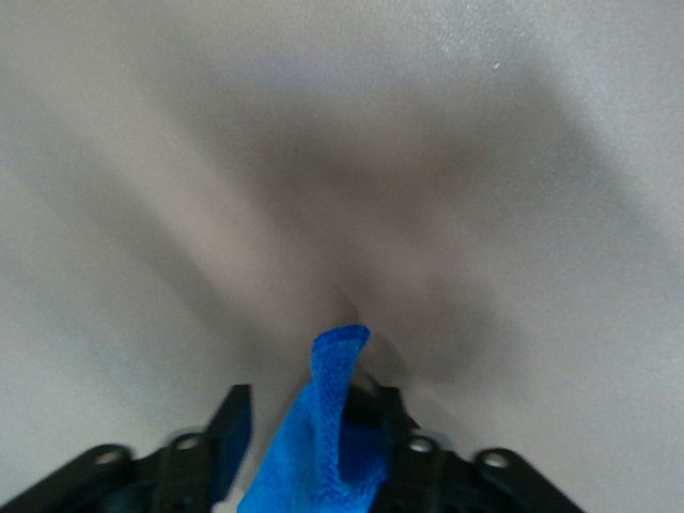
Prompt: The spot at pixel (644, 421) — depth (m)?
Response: 0.155

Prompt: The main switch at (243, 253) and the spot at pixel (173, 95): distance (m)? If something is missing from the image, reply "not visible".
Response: not visible

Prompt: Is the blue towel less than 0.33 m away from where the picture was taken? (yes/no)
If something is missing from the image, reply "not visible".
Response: Yes.

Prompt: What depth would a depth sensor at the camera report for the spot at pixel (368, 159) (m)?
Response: 0.141

